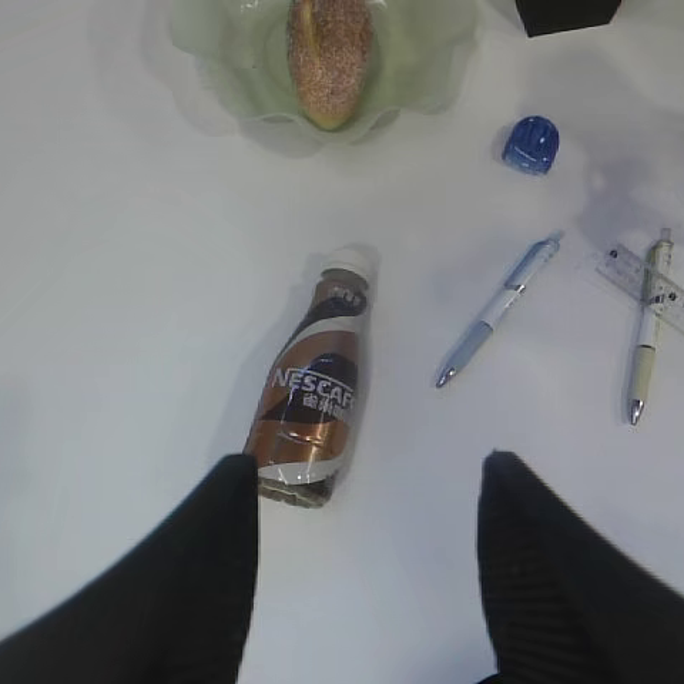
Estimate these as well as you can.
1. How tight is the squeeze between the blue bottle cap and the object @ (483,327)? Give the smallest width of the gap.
5.2 centimeters
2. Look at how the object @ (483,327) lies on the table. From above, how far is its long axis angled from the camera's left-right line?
51°
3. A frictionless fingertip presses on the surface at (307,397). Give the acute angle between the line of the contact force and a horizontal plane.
86°
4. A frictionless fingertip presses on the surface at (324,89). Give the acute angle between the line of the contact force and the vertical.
43°
